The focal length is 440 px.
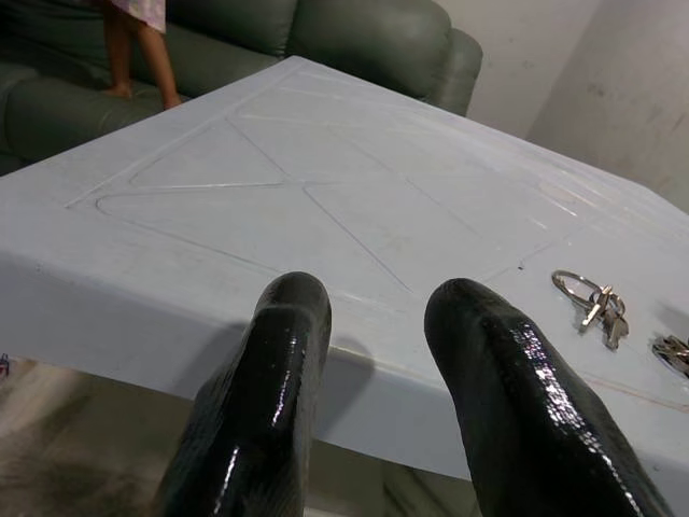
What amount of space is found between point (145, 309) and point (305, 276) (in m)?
0.061

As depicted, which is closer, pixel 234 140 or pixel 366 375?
pixel 366 375

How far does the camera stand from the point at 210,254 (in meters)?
0.162

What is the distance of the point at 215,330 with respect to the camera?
136mm

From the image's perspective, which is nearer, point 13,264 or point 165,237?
point 13,264

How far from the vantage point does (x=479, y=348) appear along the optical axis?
0.076 m

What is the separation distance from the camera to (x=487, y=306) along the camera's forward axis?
0.082 meters

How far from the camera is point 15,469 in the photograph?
2.577 feet

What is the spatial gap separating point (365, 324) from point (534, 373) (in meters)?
0.096

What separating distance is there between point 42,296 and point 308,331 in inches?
4.03

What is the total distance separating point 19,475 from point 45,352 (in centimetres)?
89.1

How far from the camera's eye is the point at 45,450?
81.6cm

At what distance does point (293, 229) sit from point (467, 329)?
0.438 feet

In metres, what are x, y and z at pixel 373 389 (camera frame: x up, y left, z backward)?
(-0.043, -0.007, -0.142)

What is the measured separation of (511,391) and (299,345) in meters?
0.033

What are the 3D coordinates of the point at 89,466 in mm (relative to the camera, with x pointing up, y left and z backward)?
(-399, 496, -820)

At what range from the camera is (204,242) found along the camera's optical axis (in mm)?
167

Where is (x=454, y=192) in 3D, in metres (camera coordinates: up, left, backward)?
(0.054, -0.087, -0.360)

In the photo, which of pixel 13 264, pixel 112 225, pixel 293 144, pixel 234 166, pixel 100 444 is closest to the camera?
pixel 13 264

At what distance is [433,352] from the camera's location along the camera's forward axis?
10.4cm

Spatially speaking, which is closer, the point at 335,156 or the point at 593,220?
the point at 335,156

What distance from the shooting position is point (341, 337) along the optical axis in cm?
14.7

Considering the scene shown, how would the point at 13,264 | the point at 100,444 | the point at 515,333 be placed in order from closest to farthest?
1. the point at 515,333
2. the point at 13,264
3. the point at 100,444
